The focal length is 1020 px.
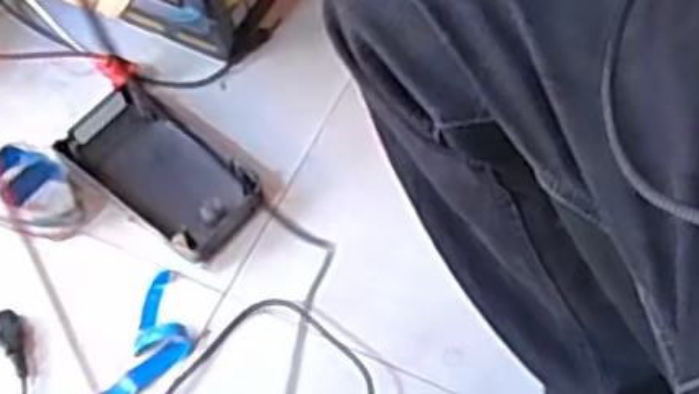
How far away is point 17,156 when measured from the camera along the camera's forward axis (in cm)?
95.1

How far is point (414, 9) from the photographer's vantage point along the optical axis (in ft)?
1.70

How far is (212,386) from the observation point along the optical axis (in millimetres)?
888

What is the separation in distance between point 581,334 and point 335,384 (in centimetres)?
32.0

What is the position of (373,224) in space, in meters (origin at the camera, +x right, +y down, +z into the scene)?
(0.023, 0.025, 0.949)

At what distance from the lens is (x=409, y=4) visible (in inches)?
20.35

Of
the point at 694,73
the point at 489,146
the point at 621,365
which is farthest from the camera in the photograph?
the point at 621,365

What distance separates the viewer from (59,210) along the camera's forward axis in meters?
0.95

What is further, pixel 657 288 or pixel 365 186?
pixel 365 186

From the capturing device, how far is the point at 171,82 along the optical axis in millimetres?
1028

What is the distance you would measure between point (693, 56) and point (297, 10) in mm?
636

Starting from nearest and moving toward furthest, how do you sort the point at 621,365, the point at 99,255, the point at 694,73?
the point at 694,73 → the point at 621,365 → the point at 99,255

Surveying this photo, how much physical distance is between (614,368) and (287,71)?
0.51m

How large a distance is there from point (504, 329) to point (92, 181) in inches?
18.64

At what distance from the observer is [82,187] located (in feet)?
3.12

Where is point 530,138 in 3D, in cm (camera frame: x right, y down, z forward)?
(9.0, -2.9, 49.8)

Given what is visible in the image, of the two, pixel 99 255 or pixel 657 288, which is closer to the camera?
pixel 657 288

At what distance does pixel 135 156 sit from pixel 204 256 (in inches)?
4.99

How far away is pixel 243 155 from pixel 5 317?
250mm

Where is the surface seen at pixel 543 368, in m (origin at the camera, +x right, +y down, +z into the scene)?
(0.119, 0.105, 0.616)

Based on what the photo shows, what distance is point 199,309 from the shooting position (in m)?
0.92

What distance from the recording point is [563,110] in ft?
1.59
